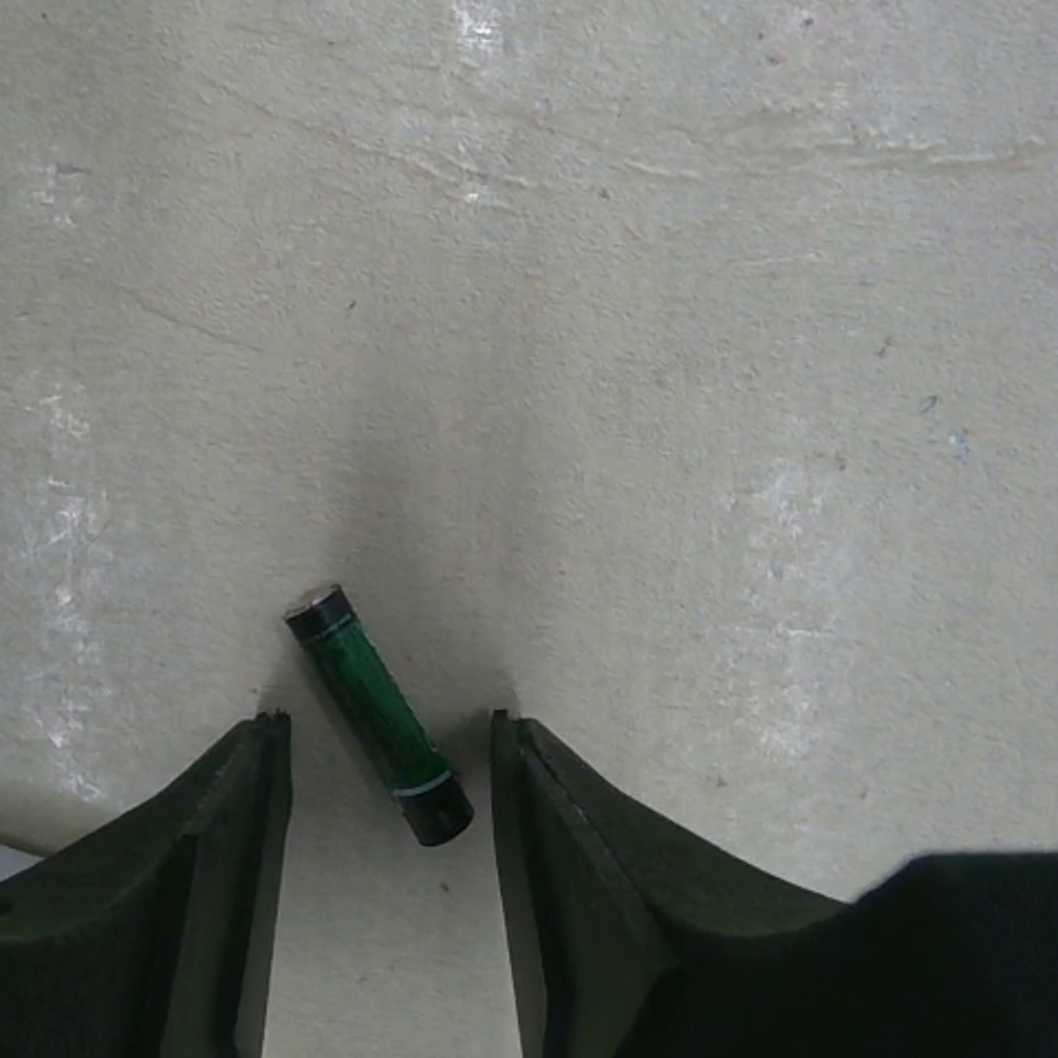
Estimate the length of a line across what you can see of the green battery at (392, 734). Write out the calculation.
Physical span ≈ 4.4 cm
Edge pixels: (308, 596), (455, 837)
Span in the image = √((455 − 308)² + (837 − 596)²) = 282 px
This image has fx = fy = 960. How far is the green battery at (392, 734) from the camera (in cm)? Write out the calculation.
Distance = focal length × physical span / span in the image = 960 × 4.4 / 282 = 15.0 cm
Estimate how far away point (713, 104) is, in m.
0.14
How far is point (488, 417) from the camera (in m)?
0.14
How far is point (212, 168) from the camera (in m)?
0.14
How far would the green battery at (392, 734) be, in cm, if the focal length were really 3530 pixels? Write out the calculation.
Distance = focal length × physical span / span in the image = 3530 × 4.4 / 282 = 55.1 cm
